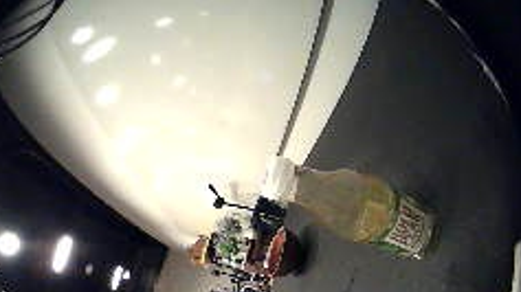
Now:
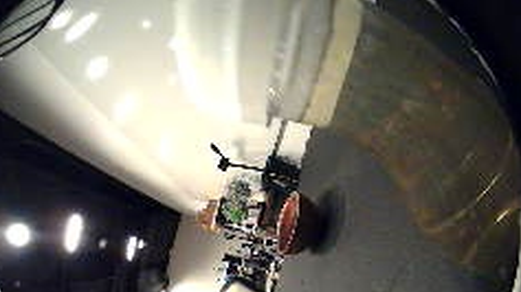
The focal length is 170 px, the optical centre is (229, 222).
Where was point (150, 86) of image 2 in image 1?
[162, 128]
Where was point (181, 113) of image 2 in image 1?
[185, 154]
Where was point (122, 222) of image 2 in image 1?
[109, 251]
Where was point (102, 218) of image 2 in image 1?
[90, 243]
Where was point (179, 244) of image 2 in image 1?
[163, 280]
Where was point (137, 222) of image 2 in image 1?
[124, 253]
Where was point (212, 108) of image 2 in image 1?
[213, 154]
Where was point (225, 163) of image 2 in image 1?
[220, 202]
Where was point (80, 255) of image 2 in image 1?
[65, 278]
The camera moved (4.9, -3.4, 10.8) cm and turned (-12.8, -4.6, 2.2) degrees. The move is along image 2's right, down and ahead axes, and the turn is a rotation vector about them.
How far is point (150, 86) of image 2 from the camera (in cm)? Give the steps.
Match in image 1: (162, 128)
Lens distortion: too large to triangulate
Estimated depth: about 67.8 cm
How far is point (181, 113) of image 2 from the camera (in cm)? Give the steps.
Match in image 1: (185, 154)
Lens distortion: too large to triangulate
Estimated depth: about 88.7 cm
